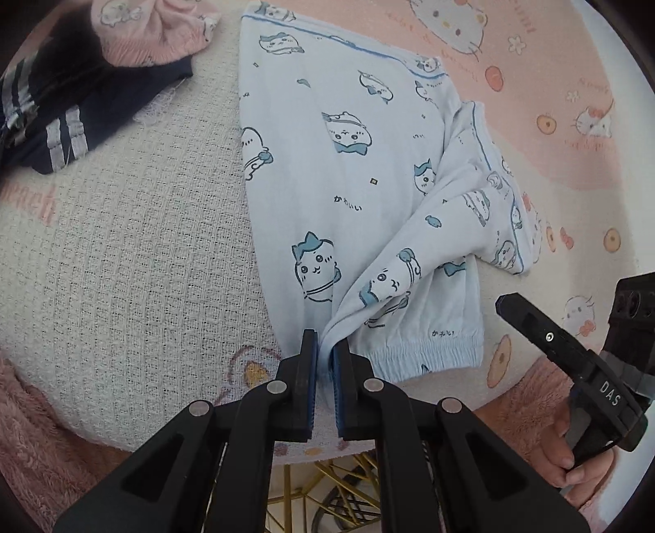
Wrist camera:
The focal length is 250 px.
the point at 120,349 z-depth (inches): 3.5
estimated 3D distance, the point at 465,388 to the point at 211,290 (inches): 9.1
the point at 211,290 distance to camera (inches): 4.4
viewer distance to the point at 180,267 (inches): 4.2
the point at 295,63 distance from lens (inches): 5.2
